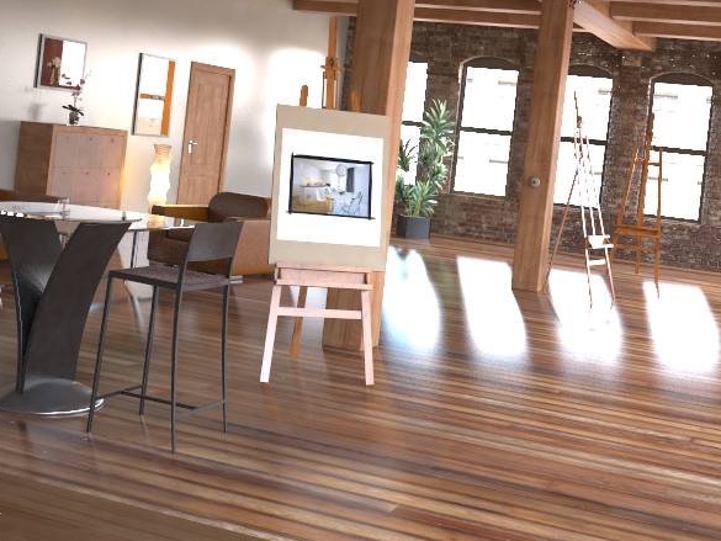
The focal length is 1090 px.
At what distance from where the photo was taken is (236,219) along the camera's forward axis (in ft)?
32.7

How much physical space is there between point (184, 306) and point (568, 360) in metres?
2.92

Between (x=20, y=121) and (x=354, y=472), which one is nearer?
(x=354, y=472)

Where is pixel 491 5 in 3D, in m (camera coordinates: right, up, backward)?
(1.56, 3.18, -12.83)

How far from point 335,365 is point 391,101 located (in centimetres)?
177

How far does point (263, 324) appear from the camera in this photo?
802 centimetres

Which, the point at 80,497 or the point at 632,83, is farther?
the point at 632,83

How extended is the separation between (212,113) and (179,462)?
32.6 ft

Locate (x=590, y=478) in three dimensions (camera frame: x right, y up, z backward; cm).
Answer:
(104, -94, -499)

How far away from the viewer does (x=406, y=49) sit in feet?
24.0

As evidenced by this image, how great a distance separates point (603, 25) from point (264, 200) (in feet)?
16.5

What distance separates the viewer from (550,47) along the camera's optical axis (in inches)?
437

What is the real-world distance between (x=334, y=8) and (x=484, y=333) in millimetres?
8062

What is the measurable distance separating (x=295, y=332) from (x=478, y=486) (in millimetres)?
2430

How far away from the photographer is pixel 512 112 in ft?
54.1

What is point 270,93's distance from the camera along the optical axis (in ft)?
50.5

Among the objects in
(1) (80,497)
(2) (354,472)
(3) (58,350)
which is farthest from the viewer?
(3) (58,350)

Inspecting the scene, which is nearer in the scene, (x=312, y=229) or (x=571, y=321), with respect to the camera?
(x=312, y=229)

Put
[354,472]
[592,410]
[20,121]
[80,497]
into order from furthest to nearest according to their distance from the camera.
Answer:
[20,121] → [592,410] → [354,472] → [80,497]

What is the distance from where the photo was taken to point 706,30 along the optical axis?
1319 cm

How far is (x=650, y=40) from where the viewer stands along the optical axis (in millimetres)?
14781

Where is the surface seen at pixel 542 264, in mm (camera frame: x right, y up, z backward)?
(1917, 60, -11426)

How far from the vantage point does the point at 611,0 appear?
36.3ft
